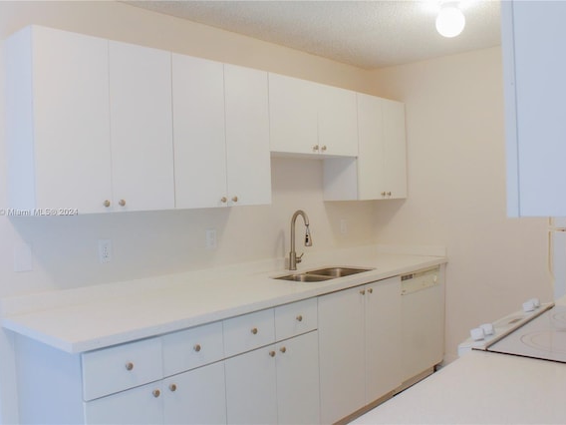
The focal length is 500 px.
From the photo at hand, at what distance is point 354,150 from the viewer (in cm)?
367

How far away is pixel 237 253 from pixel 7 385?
1492 mm

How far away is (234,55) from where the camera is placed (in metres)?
3.24

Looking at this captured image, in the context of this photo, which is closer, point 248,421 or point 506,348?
point 506,348

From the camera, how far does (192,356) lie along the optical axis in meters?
2.14

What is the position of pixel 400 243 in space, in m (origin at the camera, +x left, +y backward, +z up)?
(-1.01, -4.36, -0.27)

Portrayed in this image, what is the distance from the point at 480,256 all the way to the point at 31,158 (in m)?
3.27

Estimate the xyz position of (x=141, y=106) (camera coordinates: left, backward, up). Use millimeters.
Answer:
(672, -2351, 502)

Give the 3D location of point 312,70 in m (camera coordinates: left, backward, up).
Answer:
(-0.22, -3.83, 1.08)

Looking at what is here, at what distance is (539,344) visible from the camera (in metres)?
1.70

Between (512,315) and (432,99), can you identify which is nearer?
(512,315)

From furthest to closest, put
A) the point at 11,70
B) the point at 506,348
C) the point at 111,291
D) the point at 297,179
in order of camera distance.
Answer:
the point at 297,179 > the point at 111,291 > the point at 11,70 > the point at 506,348

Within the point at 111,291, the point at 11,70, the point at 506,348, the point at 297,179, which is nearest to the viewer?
the point at 506,348

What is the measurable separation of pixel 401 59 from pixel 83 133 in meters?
2.79

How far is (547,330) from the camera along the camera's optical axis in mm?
1873

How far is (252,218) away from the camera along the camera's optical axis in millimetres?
3347

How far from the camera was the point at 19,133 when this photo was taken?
2108 mm

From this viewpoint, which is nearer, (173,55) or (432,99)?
(173,55)

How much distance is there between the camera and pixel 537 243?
368 centimetres

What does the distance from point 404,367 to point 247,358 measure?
5.41ft

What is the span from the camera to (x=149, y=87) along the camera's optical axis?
239 cm

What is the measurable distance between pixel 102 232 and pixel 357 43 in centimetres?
220

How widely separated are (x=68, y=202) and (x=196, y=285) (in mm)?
997
